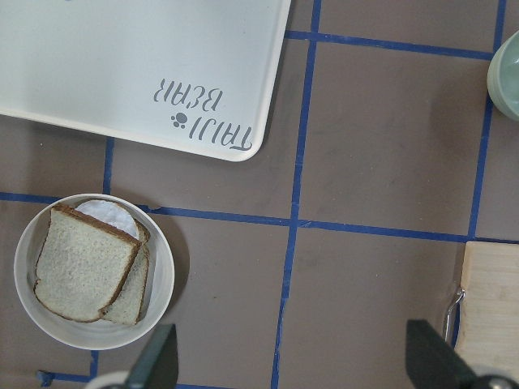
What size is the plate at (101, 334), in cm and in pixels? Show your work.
Physical size ≈ 20.0 cm
Edge pixels: (14, 271), (173, 271)
Apparent size = 173 − 14 = 159 px
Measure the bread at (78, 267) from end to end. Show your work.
Physical size ≈ 10.6 cm
Edge pixels: (41, 251), (122, 287)
Apparent size = √((122 − 41)² + (287 − 251)²) = 89 px
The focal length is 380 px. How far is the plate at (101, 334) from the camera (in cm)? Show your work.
Distance = focal length × physical size / apparent size = 380 × 20.0 / 159 = 47.8 cm
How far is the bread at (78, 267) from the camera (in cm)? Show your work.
Distance = focal length × physical size / apparent size = 380 × 10.6 / 89 = 45.3 cm
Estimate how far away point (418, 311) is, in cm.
50.5
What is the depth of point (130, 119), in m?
0.477
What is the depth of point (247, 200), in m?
0.490
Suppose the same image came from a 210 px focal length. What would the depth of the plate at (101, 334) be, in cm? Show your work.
Distance = focal length × physical size / apparent size = 210 × 20.0 / 159 = 26.4 cm
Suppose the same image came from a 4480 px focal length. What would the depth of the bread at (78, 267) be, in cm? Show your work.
Distance = focal length × physical size / apparent size = 4480 × 10.6 / 89 = 533.6 cm
